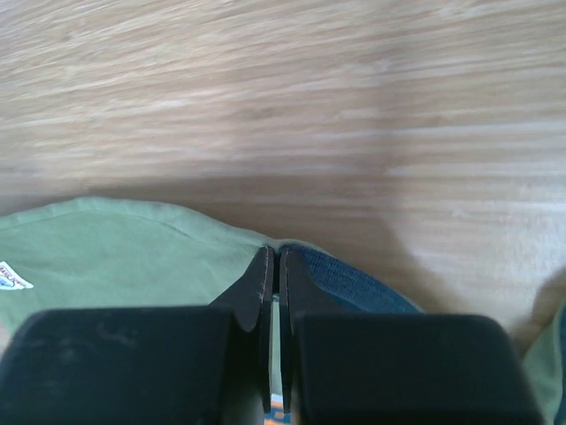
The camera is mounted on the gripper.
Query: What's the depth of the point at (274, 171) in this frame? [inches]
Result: 8.0
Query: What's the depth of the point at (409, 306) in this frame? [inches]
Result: 7.0
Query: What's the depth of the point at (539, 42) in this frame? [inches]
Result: 5.4
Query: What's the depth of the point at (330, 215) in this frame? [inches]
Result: 7.7
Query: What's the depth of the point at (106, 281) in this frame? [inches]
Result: 11.1
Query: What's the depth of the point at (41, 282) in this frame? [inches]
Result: 12.6
